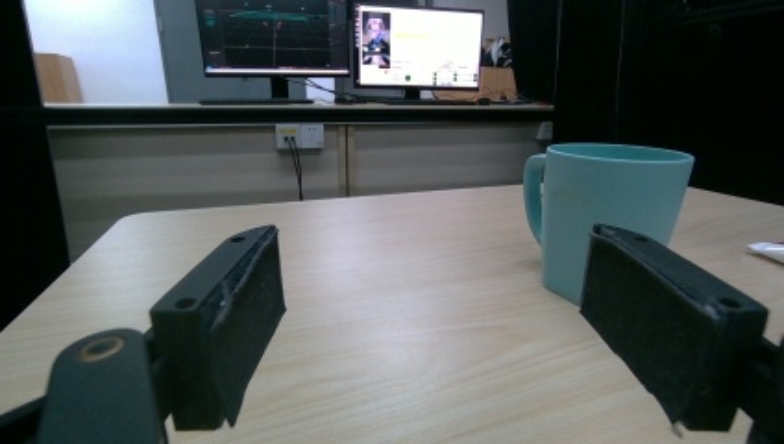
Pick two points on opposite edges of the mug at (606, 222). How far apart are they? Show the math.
Real span ≈ 10.0 cm
Opposite edges: (529, 222), (675, 222)
Apparent span = 675 − 529 = 146 px
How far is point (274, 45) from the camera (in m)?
1.612
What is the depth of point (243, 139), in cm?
134.0
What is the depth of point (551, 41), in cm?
168.1
